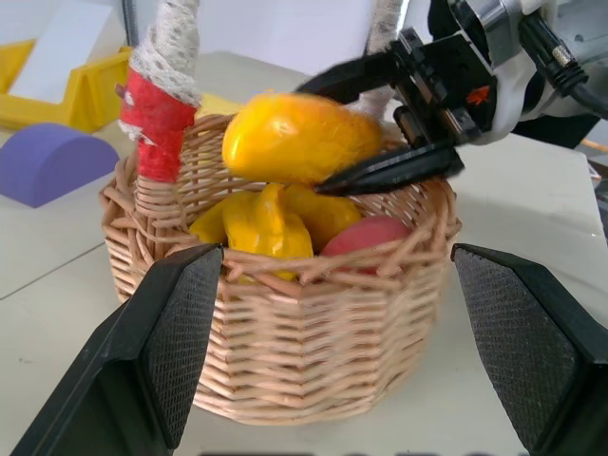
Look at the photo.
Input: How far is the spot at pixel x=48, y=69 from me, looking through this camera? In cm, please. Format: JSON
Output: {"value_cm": 45.7}
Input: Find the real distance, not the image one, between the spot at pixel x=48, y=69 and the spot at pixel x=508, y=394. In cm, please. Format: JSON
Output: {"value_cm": 57.3}
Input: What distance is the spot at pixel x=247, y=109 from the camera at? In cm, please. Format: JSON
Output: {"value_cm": 17.8}
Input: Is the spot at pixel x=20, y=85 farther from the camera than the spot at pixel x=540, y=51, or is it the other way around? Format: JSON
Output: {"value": "spot at pixel x=20, y=85"}
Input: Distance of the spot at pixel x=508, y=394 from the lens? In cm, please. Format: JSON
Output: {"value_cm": 7.7}
